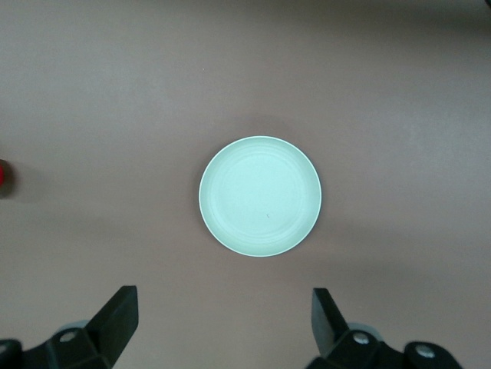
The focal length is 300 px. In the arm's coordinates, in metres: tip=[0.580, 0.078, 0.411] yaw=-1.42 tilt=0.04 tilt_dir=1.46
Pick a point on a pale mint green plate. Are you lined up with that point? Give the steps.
Pale mint green plate: at (259, 187)
Where the gripper would land: (247, 194)
Gap right in the image ≈ 0.024 m
Gap up in the image ≈ 0.013 m
Image right, in the arm's axes = (cos(yaw), sin(yaw)) = (cos(-1.42), sin(-1.42)) = (0.150, -0.989)
Image up, in the arm's axes = (-sin(yaw), cos(yaw)) = (0.989, 0.150)
Move = gap right · image right + gap up · image up = 0.024 · (0.150, -0.989) + 0.013 · (0.989, 0.150) = (0.016, -0.022) m
New position = tip + move = (0.580, 0.078) + (0.016, -0.022) = (0.596, 0.056) m
Length of the move = √(0.016² + (-0.022)²) = 0.027 m
Lined up (within 0.02 m)? 0.027 ≥ 0.02, so no
